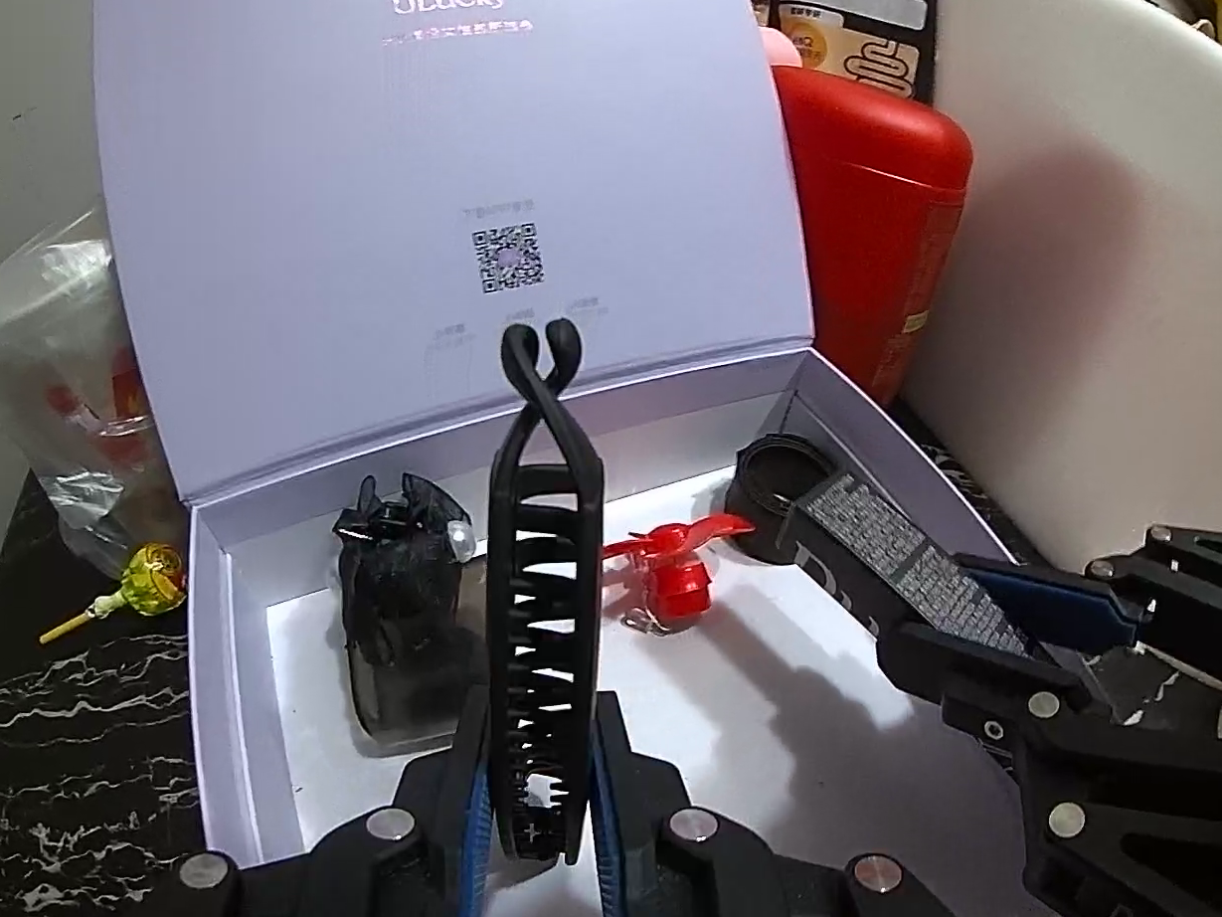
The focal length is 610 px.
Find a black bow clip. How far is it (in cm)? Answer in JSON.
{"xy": [398, 583], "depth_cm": 14.2}
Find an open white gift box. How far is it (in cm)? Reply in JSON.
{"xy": [239, 653], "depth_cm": 16.1}
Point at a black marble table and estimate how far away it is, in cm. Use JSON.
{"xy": [72, 772], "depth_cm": 16.5}
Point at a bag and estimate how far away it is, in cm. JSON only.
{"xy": [61, 395], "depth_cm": 15.0}
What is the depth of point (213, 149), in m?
0.126
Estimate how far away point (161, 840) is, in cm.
15.4
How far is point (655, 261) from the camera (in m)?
0.175
